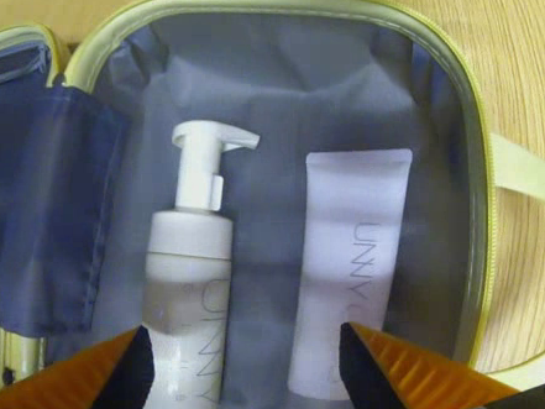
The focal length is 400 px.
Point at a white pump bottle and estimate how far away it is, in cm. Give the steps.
Location: (189, 231)
Edges: (145, 265), (229, 277)
Apparent size = sqrt((229 - 145)^2 + (277 - 265)^2) = 85 px
Physical size ≈ 4.4 cm
Depth = focal length * physical size / apparent size = 400 * 4.4 / 85 = 20.7 cm
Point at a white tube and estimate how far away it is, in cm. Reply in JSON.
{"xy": [355, 179], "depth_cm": 21.4}
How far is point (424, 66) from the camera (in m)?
0.195
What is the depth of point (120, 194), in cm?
24.6
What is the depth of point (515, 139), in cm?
22.2
